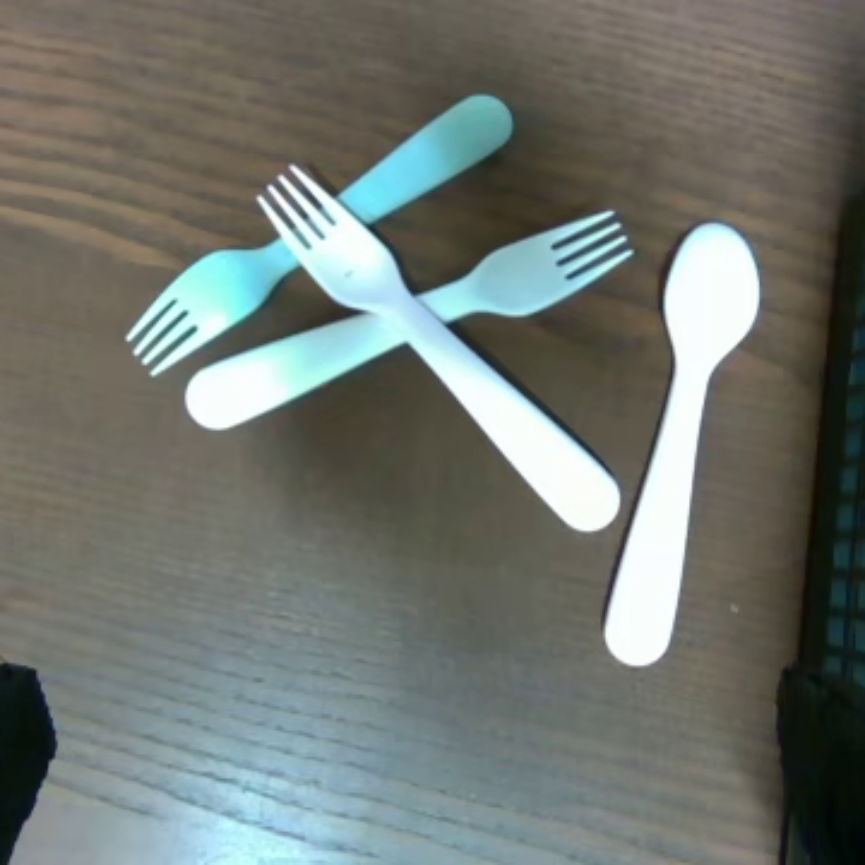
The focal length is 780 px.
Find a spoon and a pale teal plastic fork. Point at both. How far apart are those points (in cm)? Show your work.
Spoon: pixel (712, 284), depth ~ 28.0 cm
Pale teal plastic fork: pixel (224, 284), depth ~ 26.7 cm
Offset across the image ~ 17.2 cm
Depth offset = 28.0 - 26.7 = 1.3 cm
Straight-line distance = sqrt(offset across the image**2 + depth offset**2) = sqrt(17.2**2 + 1.3**2) = 17.2 cm
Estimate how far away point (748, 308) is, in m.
0.279
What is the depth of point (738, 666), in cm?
26.2
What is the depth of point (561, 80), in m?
0.293
